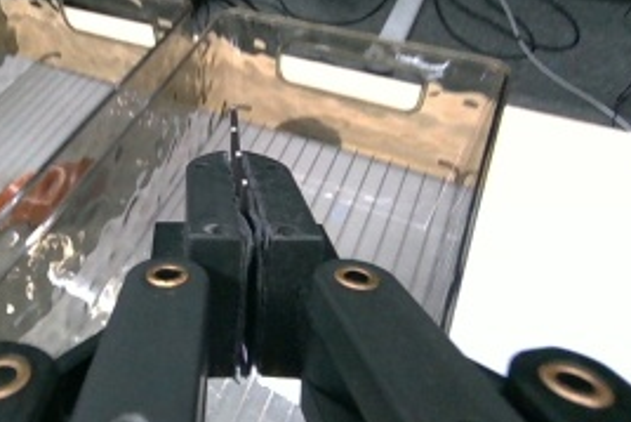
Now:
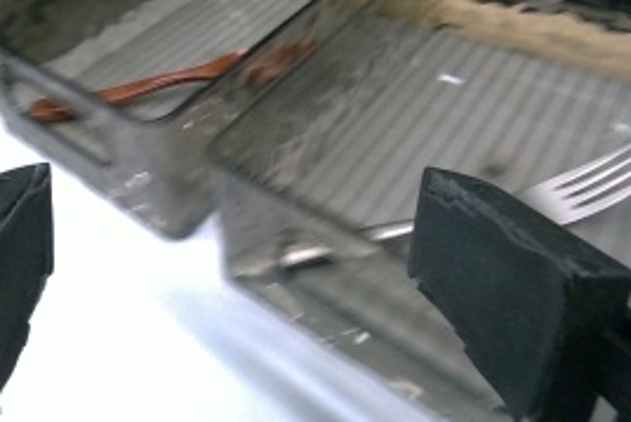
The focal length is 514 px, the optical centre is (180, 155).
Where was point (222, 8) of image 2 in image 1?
[20, 110]
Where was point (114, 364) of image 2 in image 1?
out of view
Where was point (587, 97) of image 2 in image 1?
[354, 185]
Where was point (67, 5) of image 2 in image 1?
out of view
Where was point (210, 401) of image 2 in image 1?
out of view
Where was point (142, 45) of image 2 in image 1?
out of view
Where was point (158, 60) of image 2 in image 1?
out of view
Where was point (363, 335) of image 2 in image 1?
out of view
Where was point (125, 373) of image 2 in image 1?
out of view
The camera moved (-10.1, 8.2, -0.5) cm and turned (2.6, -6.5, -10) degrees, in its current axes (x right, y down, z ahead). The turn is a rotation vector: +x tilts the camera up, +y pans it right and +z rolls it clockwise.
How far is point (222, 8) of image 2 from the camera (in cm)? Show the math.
Same point in image 1: (20, 110)
Lens distortion: small
With the camera's turn undone = (20, 110) rotated by (-2.6, 6.5, 10) degrees = (90, 113)
Shift in x = 90 − 222 = -132 px
Pixels from centre = 90 − 180 = -90 px
Depth = (focal length × move right − pixels from centre × move ahead) / shift = (514 × (-10.1) − (-90) × (-0.5)) / (-132) = (-5191.4 − 45) / (-132) = -5236.4 / (-132) = 39.7 cm
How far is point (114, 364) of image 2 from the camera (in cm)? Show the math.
Same point in image 1: out of view, so can't triangulate
Depth by eye ≈ 20.7 cm
